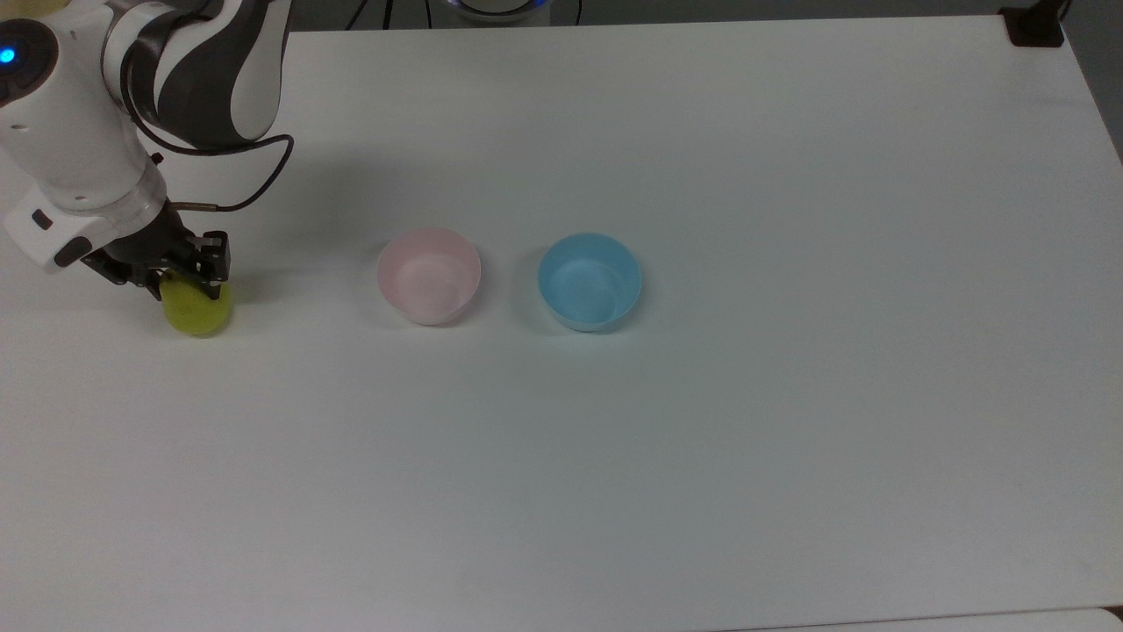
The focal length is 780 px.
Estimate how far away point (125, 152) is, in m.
0.63
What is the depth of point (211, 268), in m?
0.82
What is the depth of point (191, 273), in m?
0.80
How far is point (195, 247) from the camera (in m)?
0.78
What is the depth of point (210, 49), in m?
0.60
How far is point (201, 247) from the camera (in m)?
0.78
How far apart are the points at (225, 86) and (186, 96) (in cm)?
3.0
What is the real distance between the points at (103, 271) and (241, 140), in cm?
27.6
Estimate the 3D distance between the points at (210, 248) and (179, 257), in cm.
3.1
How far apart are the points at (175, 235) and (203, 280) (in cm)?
8.7
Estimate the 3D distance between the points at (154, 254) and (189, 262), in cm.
7.4
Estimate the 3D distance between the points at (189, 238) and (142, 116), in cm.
17.1
